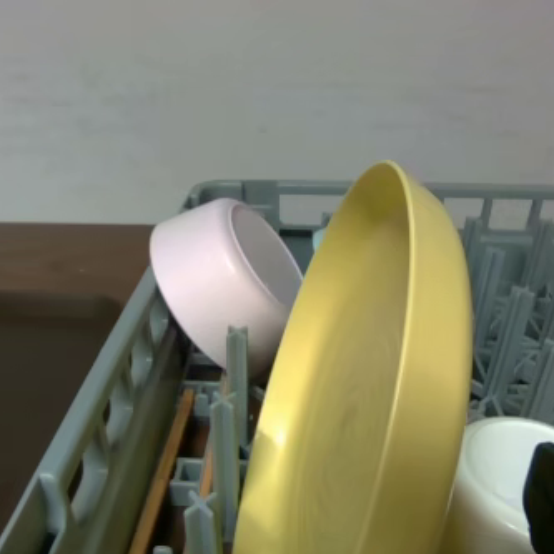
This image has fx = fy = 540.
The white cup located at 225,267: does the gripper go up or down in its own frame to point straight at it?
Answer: Down.
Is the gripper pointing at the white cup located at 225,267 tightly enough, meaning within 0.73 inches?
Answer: No.
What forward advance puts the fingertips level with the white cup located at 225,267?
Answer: Approximately 8.3 inches.
